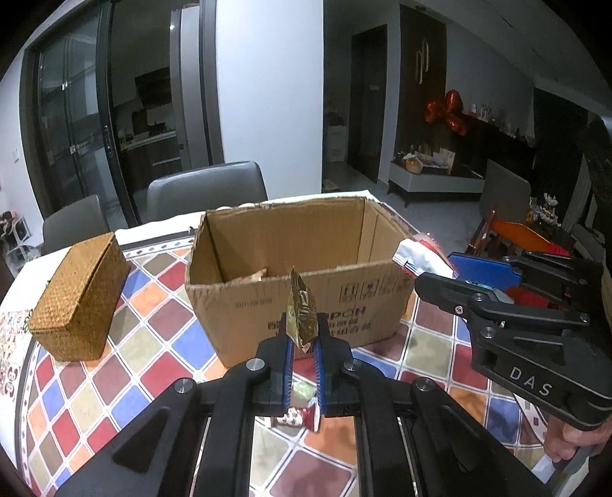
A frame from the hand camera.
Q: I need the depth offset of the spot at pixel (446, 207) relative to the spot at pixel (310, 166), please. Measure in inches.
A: The spot at pixel (446, 207) is 36.8in farther back.
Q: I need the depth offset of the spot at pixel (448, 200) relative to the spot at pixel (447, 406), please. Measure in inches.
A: The spot at pixel (448, 200) is 94.5in farther back.
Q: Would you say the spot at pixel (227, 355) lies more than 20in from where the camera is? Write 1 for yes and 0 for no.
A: 0
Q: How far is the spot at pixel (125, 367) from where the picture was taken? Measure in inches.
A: The camera is 9.9in from the spot at pixel (125, 367).
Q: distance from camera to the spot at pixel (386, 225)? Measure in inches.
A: The spot at pixel (386, 225) sits about 11.3in away.
